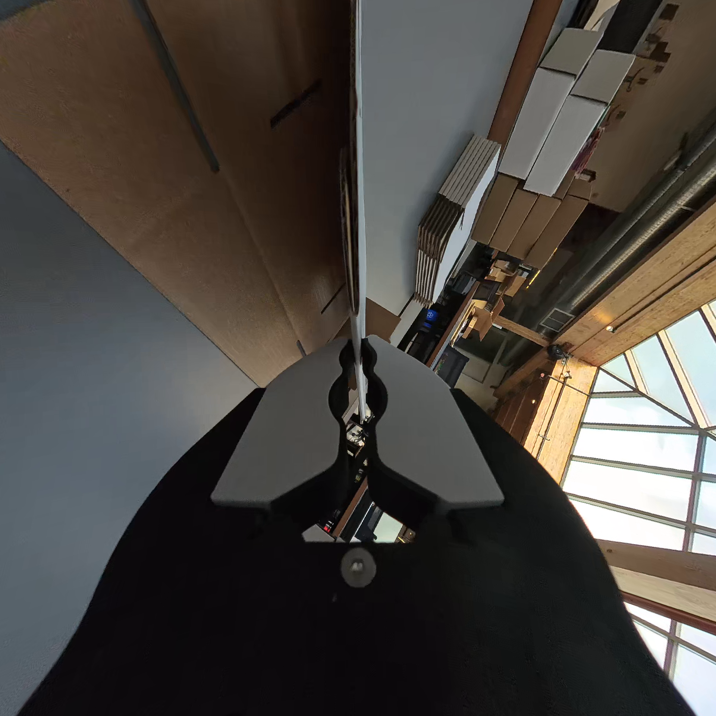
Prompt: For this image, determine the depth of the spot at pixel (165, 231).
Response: 0.12m.

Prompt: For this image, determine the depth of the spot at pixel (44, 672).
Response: 0.19m.

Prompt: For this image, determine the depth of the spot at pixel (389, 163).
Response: 0.24m.

